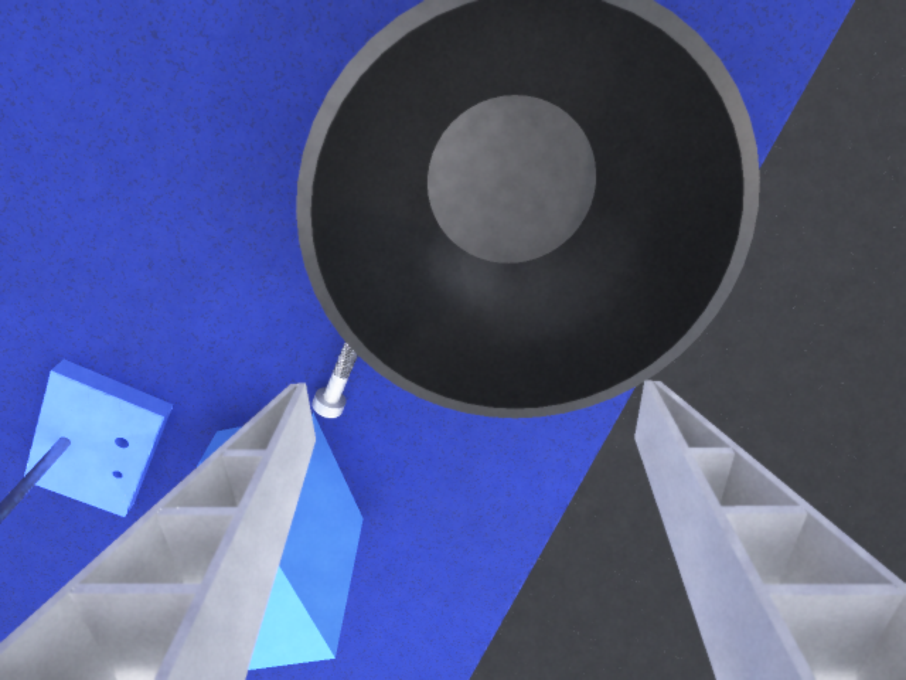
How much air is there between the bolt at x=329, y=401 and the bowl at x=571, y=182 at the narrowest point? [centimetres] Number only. 3
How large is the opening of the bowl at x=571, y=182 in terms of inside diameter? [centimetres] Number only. 10
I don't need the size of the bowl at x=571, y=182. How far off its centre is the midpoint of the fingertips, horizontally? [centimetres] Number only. 3
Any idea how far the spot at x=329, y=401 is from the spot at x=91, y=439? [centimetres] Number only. 9
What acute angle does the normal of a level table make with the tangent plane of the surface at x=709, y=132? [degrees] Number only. 14
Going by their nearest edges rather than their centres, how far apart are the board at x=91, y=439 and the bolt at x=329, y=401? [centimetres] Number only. 6
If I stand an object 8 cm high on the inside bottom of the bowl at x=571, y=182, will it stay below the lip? no
